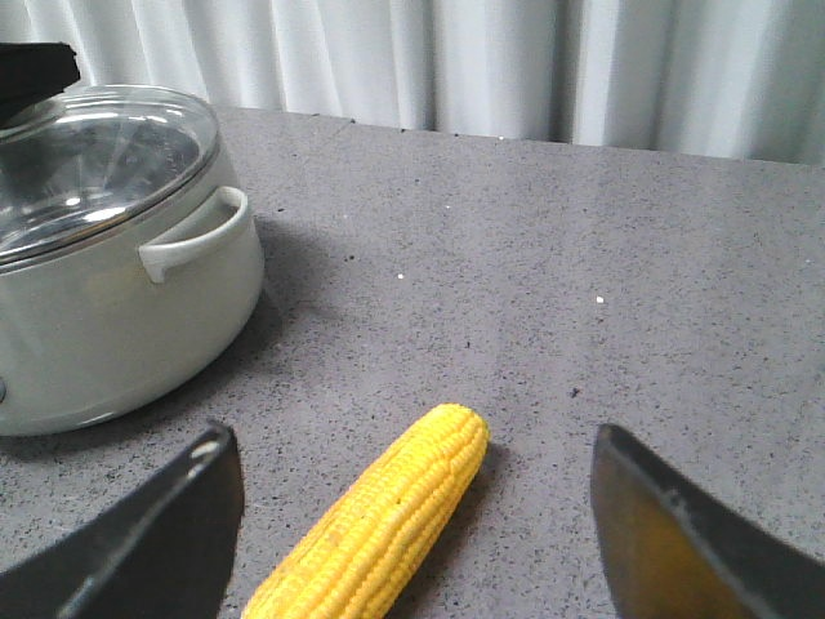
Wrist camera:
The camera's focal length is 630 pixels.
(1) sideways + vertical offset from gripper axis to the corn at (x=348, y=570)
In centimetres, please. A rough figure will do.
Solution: Left: 3 cm and down: 13 cm.
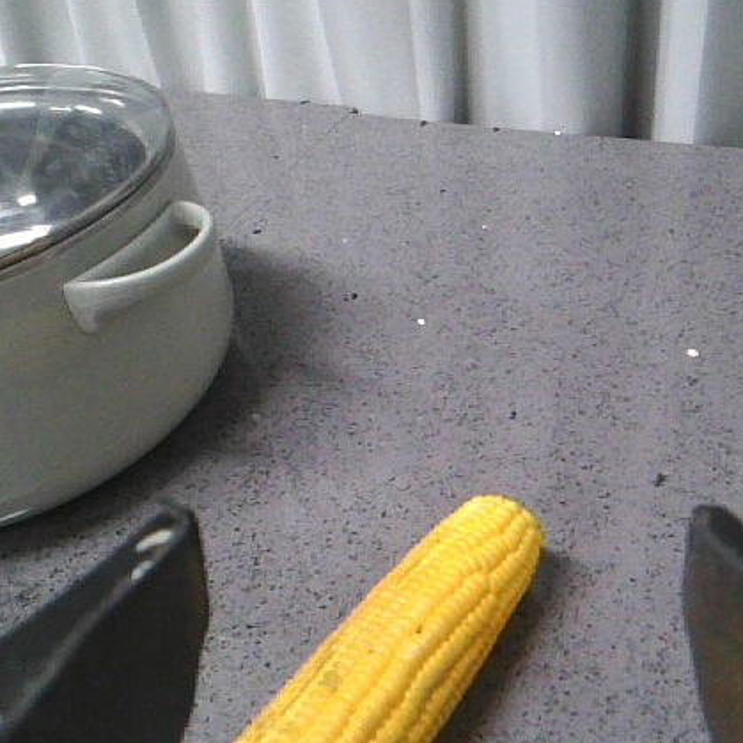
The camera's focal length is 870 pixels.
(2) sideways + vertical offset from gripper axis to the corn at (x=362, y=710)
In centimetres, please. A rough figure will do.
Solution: Left: 3 cm and down: 14 cm.
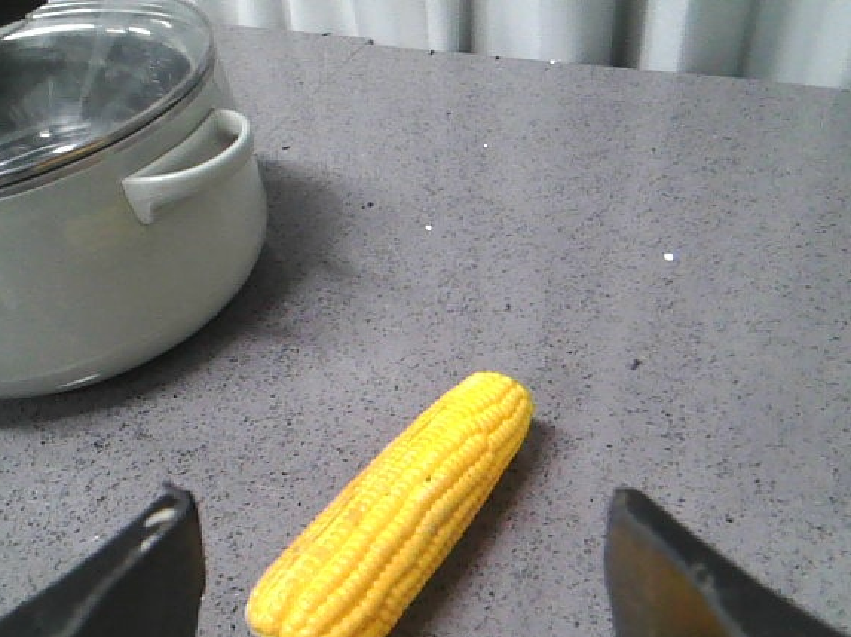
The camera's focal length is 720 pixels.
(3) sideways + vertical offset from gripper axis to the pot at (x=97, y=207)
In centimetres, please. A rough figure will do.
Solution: Left: 14 cm and up: 1 cm.
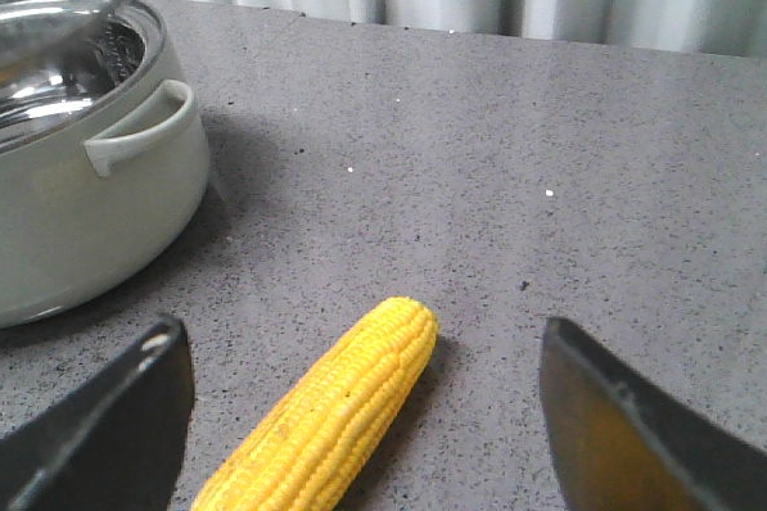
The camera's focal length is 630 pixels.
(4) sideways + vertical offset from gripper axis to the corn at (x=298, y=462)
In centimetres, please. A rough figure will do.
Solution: Left: 3 cm and down: 13 cm.
